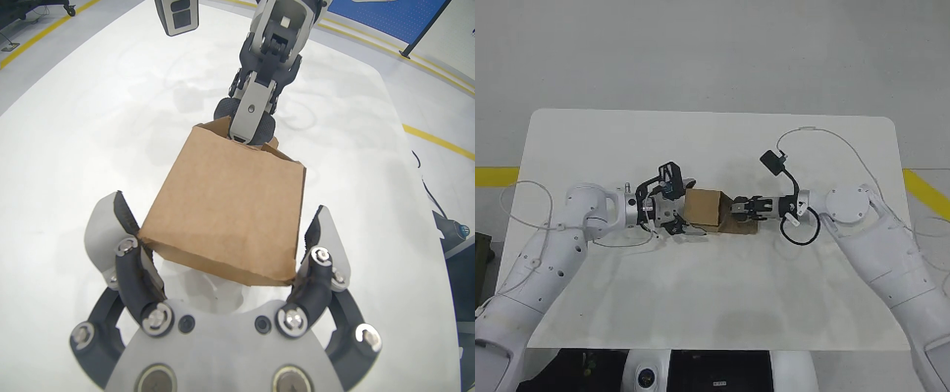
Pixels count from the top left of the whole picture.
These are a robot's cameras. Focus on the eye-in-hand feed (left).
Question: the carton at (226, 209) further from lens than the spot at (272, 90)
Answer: no

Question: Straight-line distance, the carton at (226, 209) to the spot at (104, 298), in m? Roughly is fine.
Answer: Somewhere around 0.07 m.

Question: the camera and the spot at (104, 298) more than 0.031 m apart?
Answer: yes

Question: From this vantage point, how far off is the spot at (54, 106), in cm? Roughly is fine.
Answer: Depth: 20 cm.

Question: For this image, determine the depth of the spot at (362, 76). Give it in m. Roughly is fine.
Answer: Around 0.38 m.

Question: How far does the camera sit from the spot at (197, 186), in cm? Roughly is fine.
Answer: 10 cm from the camera.

